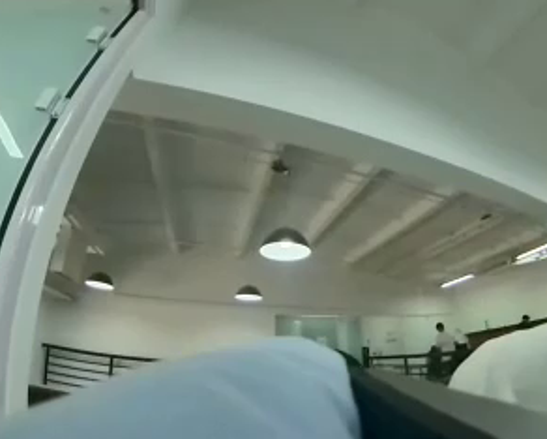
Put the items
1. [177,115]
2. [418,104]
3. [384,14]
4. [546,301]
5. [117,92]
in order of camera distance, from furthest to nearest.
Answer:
[546,301] → [384,14] → [418,104] → [177,115] → [117,92]

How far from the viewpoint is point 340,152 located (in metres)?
1.517

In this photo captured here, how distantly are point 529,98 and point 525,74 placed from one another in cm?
41.9

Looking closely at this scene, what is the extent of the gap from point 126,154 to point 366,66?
3372 mm

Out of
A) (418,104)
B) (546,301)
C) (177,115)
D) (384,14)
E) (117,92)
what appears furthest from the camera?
(546,301)

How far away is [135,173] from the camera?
4207 millimetres

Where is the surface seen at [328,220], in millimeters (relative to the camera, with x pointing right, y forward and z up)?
(1062, 5425, -16)

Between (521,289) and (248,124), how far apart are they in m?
7.384

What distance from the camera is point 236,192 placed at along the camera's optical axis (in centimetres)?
485.9

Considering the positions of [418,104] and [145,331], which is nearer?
[418,104]

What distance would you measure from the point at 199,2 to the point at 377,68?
1282 millimetres

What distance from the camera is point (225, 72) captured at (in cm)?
134.5

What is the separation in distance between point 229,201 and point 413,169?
12.736 ft

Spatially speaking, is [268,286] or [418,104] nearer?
[418,104]

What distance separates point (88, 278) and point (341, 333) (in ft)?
18.584

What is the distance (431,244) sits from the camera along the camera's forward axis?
5994mm

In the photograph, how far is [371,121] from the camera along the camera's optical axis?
1453 mm

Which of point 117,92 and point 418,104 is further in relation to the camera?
point 418,104

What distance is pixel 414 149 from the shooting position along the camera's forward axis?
143.3cm

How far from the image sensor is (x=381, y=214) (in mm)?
5384

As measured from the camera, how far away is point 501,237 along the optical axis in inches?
200.93

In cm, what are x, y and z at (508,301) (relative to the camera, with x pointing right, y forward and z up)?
(568.9, 523.9, -203.5)

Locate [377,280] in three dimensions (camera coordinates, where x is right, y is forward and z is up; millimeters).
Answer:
(2786, 7205, -1678)
